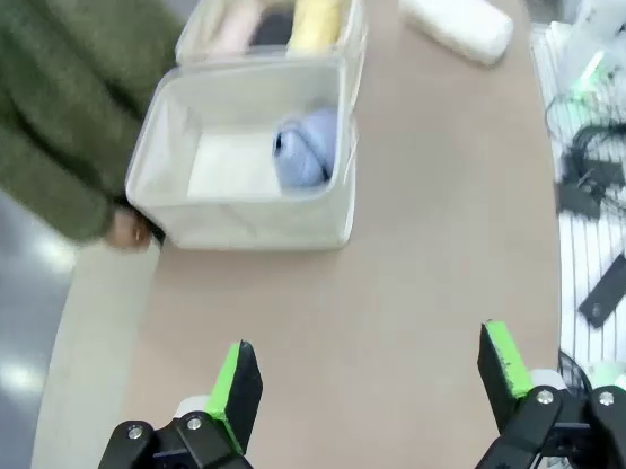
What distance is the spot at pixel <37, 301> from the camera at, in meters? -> 1.701 m
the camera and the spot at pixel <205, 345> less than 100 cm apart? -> Yes
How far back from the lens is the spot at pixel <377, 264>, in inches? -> 22.0 in
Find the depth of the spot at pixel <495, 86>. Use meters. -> 0.640 m
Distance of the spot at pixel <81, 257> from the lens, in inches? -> 68.8 in
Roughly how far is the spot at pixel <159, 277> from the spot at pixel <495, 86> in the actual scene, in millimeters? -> 651 mm
